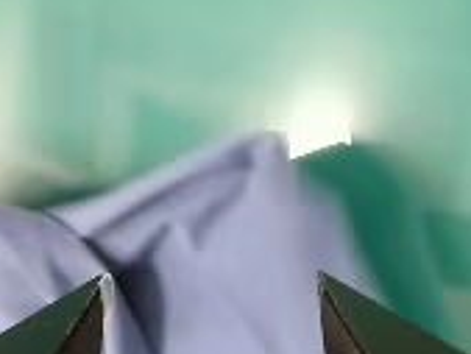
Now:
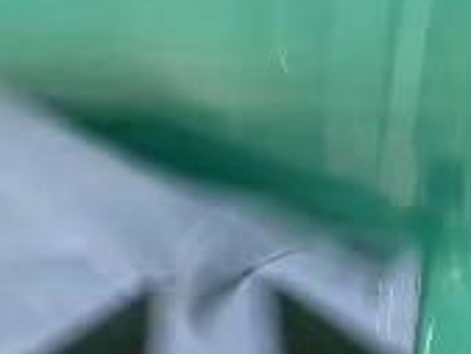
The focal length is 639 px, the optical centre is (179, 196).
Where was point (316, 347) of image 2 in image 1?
on the gripper
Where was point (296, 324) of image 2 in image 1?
on the gripper
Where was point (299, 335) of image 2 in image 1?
on the gripper
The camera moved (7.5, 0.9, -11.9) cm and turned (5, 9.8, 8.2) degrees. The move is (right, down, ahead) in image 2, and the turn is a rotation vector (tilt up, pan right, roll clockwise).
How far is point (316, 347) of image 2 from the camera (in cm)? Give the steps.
Match in image 1: it moves with the camera, so can't triangulate
Depth by eye: about 12.6 cm
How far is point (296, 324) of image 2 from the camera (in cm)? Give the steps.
Match in image 1: it moves with the camera, so can't triangulate
Depth by eye: about 13.9 cm
